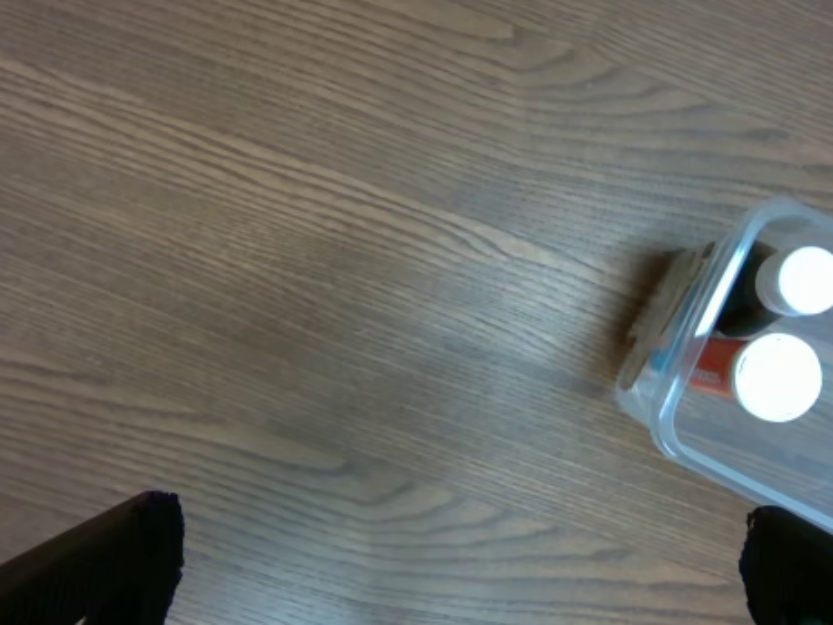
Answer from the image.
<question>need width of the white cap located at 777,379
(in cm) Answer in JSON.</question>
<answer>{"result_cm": 3.5}</answer>
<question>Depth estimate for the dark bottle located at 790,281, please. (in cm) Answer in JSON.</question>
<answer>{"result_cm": 25.6}</answer>
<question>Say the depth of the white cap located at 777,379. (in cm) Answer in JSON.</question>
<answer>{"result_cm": 23.9}</answer>
